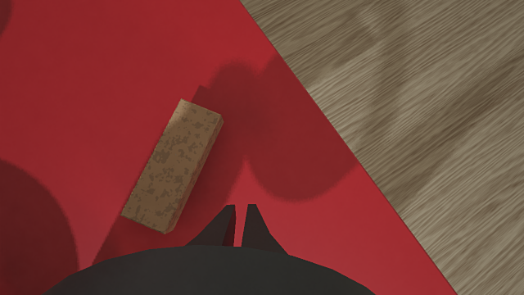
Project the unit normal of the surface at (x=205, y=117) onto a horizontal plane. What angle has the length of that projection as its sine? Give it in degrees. 0°.
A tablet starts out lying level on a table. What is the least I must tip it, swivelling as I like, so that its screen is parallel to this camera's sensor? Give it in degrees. 12°.
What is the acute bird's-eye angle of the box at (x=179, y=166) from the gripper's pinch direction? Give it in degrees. 66°.
